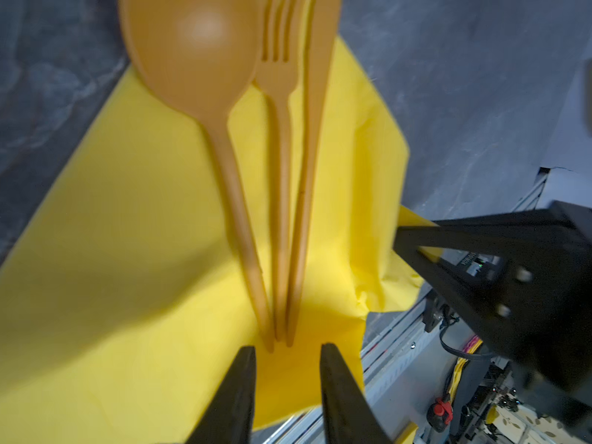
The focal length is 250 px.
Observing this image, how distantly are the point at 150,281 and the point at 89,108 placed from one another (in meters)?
0.060

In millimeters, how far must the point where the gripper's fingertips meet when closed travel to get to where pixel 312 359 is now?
72

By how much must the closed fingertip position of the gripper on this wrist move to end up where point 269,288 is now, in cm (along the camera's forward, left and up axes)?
(4.4, 0.9, 1.5)

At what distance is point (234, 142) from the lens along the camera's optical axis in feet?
0.325

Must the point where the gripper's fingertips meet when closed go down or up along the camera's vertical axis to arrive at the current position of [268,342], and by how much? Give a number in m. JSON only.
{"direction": "down", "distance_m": 0.018}

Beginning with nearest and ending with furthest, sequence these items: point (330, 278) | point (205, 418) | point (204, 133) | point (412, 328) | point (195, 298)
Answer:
point (205, 418)
point (204, 133)
point (195, 298)
point (330, 278)
point (412, 328)

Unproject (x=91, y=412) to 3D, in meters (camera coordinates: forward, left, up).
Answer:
(0.101, 0.085, -0.074)

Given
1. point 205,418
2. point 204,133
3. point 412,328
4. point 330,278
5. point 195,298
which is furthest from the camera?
point 412,328

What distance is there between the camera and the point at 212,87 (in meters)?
0.082

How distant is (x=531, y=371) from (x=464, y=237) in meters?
0.061

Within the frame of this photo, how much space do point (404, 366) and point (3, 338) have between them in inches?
15.75

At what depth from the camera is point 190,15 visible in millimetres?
71

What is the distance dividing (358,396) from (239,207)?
74 millimetres

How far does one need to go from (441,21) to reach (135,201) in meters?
0.192

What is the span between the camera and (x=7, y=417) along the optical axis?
8.3 cm

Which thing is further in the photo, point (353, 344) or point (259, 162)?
point (353, 344)

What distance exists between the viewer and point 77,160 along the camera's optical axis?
0.235ft

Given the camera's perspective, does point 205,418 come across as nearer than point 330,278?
Yes

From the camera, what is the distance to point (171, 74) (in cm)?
7.4

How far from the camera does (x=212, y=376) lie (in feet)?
0.442

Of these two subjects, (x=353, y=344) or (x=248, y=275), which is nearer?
(x=248, y=275)

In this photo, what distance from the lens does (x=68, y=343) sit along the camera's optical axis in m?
0.087

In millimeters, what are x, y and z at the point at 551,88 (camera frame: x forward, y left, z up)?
(335, -327, 161)

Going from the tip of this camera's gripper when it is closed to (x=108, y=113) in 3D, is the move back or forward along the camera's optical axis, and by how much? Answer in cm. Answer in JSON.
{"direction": "back", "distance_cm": 2.2}

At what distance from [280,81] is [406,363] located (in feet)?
1.266

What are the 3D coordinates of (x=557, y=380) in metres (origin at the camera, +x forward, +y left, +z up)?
(0.111, -0.109, -0.062)

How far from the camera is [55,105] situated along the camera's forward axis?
65mm
